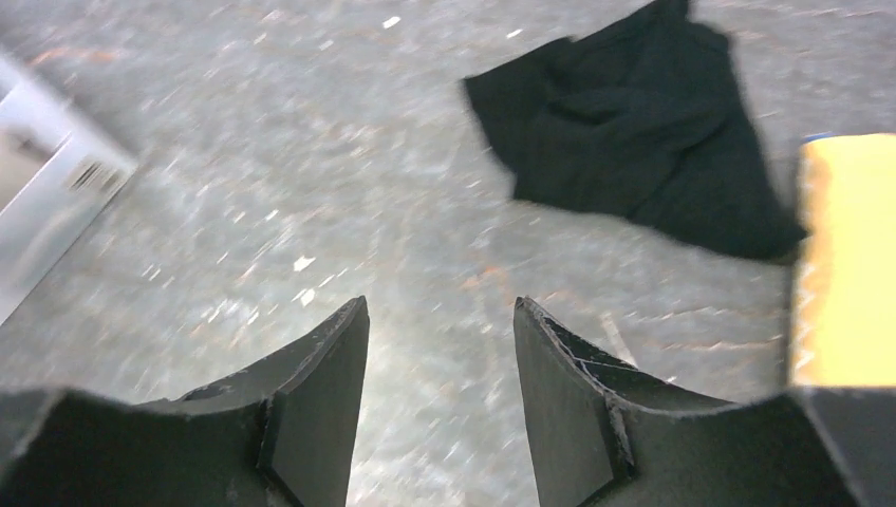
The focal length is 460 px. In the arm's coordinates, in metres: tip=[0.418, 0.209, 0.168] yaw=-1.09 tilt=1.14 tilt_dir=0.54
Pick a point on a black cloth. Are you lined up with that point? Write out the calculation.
Black cloth: at (620, 132)
Spot straight below the gripper: (471, 338)
Gap right in the picture ≈ 0.095 m
Gap up in the picture ≈ 0.119 m
Picture right, in the arm's axes = (cos(yaw), sin(yaw)) = (cos(-1.09), sin(-1.09)) = (0.462, -0.887)
Picture up, in the arm's axes = (-sin(yaw), cos(yaw)) = (0.887, 0.462)
Move = gap right × picture right + gap up × picture up = 0.095 × (0.462, -0.887) + 0.119 × (0.887, 0.462) = (0.149, -0.029) m
New position = tip + move = (0.418, 0.209) + (0.149, -0.029) = (0.567, 0.180) m
Length of the move = √(0.149² + (-0.029)²) = 0.152 m
Lined up (within 0.02 m)? 0.152 ≥ 0.02, so no
